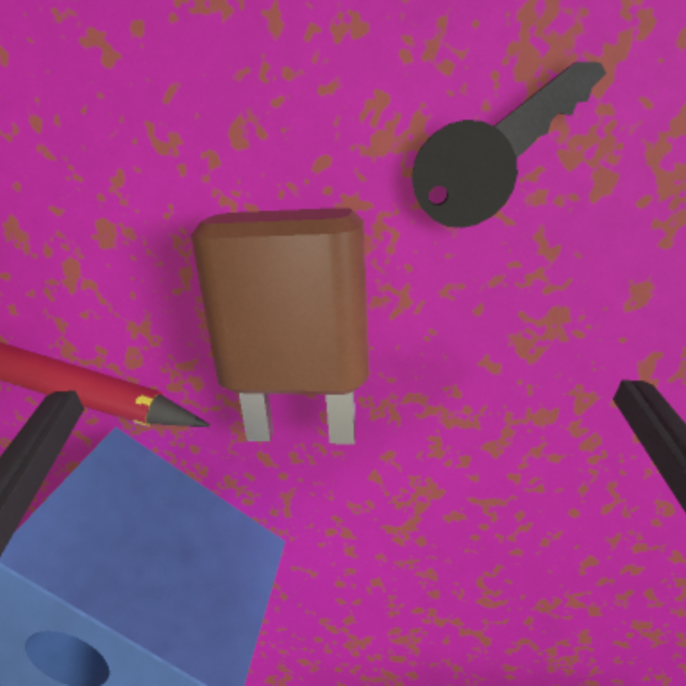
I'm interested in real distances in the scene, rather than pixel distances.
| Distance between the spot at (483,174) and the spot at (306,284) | 0.043m |
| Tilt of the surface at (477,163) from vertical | 90° |
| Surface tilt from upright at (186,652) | 0° |
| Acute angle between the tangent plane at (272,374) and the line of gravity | 90° |
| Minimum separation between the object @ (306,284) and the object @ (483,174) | 0.012m |
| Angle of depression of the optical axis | 64° |
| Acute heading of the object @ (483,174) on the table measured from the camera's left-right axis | 48° |
